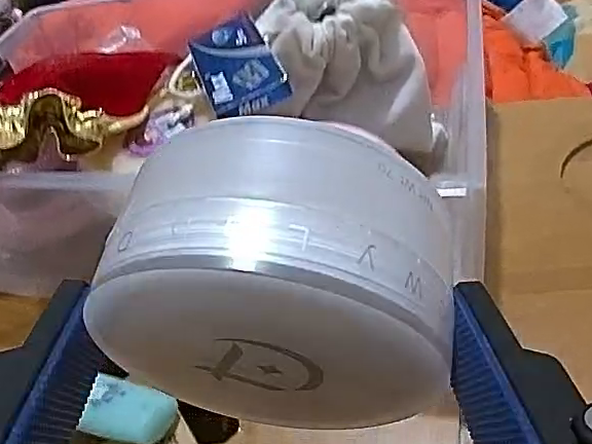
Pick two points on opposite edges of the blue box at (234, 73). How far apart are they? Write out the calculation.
True size ~ 2.7 cm
Edge pixels: (203, 89), (273, 54)
Size in the image = sqrt((273 - 203)**2 + (89 - 54)**2) = 78 px
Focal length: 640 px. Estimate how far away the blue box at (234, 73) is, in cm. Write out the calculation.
Distance from the camera = focal length * true size / size in the image = 640 * 2.7 / 78 = 22.2 cm
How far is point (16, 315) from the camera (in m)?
0.258
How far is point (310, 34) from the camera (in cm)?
22.7
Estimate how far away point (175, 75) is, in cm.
24.4
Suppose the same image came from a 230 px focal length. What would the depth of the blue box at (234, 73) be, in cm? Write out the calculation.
Distance from the camera = focal length * true size / size in the image = 230 * 2.7 / 78 = 8.0 cm
